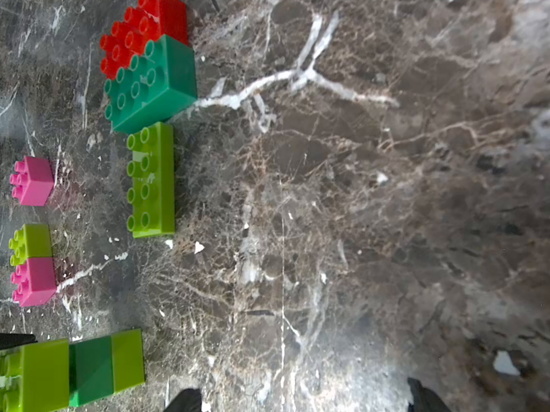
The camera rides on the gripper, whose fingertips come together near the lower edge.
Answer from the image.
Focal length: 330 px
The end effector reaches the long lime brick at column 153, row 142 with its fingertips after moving 0.093 meters to the left, 0.032 meters up and 0.136 meters forward.
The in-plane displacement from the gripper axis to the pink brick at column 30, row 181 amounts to 0.252 meters to the left and 0.025 meters down.
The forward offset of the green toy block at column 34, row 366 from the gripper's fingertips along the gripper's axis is 0.050 meters.
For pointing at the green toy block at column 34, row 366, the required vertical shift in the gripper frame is down.
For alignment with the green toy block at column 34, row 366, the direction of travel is left.
